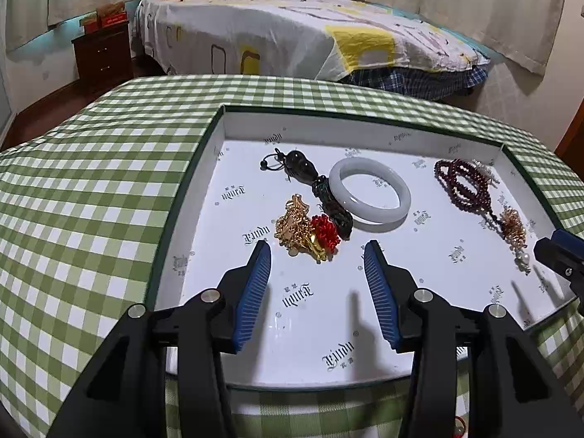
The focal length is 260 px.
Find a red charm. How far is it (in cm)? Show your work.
Location: (323, 227)
Edge pixels: (319, 216), (333, 251)
Size in the image = √((333 − 319)² + (251 − 216)²) = 38 px
Physical size ≈ 2.4 cm
Depth = focal length × physical size / size in the image = 260 × 2.4 / 38 = 16.4 cm
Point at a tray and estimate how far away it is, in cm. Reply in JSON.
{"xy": [317, 332], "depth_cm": 12.2}
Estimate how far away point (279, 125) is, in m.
0.229
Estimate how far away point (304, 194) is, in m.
0.195
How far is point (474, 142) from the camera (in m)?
0.255
